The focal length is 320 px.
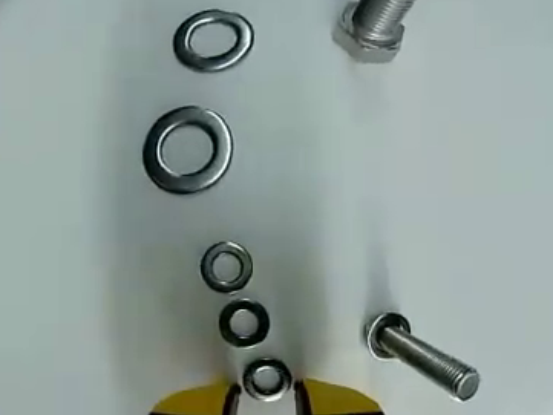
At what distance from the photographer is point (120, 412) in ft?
0.351

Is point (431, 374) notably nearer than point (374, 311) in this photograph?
Yes

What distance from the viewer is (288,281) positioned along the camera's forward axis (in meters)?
0.120

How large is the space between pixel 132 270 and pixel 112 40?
0.361 ft

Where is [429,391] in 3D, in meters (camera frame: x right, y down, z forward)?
(0.073, 0.081, 0.119)

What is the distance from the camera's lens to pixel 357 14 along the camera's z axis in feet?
0.390

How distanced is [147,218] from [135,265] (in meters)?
0.019

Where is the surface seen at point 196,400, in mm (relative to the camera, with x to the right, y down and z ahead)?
(-23, 57, 81)

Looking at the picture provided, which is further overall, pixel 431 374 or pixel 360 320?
pixel 360 320

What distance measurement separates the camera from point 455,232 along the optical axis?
12.8cm

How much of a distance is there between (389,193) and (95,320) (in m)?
0.132

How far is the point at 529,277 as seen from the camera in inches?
5.12

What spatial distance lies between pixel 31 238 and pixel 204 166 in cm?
8.6

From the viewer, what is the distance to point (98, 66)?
0.125 meters

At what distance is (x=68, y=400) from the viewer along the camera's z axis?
105 millimetres

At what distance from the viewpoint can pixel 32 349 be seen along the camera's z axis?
0.350 feet

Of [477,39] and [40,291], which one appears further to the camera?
[477,39]

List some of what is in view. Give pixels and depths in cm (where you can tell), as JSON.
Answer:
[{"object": "thin threaded stud", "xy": [425, 360], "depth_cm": 8.1}, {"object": "table", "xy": [538, 182]}]
